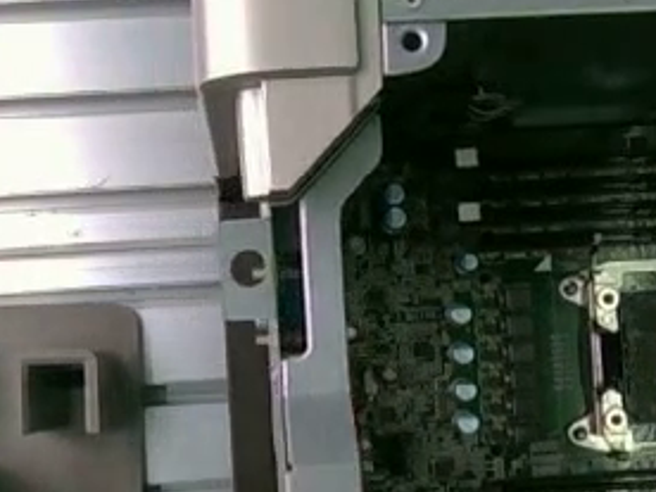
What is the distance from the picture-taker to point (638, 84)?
0.322 meters

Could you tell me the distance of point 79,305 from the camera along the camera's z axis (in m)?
0.371

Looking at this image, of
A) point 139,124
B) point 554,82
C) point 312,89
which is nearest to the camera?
point 312,89

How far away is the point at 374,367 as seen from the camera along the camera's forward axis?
36.0 cm

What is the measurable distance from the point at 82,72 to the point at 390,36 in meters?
0.200

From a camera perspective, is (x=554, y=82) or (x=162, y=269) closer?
(x=554, y=82)

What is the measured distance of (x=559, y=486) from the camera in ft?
1.168

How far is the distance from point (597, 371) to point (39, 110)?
0.801 feet

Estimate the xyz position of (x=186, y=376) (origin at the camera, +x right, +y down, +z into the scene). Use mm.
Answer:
(-57, 53, 375)

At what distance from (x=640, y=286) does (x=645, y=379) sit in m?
0.036

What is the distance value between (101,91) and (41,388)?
0.407 feet

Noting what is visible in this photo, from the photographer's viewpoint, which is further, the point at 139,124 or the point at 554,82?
the point at 139,124

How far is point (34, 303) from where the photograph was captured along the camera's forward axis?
0.374 metres

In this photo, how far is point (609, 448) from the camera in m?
0.364

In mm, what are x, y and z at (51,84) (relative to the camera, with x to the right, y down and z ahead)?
(-113, -65, 385)

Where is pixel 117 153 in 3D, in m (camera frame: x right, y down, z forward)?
(-0.086, -0.037, 0.384)

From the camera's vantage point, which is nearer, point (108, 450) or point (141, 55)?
point (108, 450)

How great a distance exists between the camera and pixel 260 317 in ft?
0.743

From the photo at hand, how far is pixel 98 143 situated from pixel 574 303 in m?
0.199

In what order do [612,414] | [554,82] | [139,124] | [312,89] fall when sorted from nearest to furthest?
[312,89]
[554,82]
[612,414]
[139,124]

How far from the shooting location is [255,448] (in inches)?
13.99

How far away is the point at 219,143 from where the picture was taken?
0.277 meters

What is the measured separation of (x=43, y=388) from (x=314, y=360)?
159 mm
